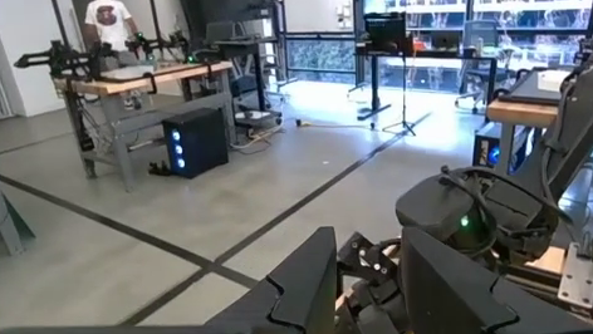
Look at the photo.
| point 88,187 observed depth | 352 centimeters |
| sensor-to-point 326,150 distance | 389 centimeters |
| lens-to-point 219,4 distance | 469 centimeters |
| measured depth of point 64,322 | 201 centimeters |
